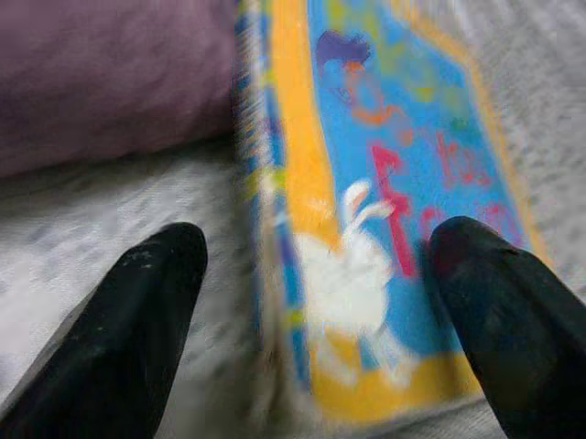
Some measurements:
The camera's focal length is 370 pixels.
How far off is the spot at 487,176 from whoever took this picture? A rough figure will do.
Answer: ~163 millimeters
What's the depth of the spot at 483,58 in this frame? A rough figure will do.
Answer: ~225 millimeters
Can you measure the spot at 483,58 to the spot at 487,176? A rough figure will do.
Answer: ~104 millimeters
What's the camera's distance to the spot at 293,51? A rough figure will do.
Answer: ~107 millimeters
What's the depth of the spot at 463,219 in this frame? A rough figure will do.
Answer: ~96 millimeters
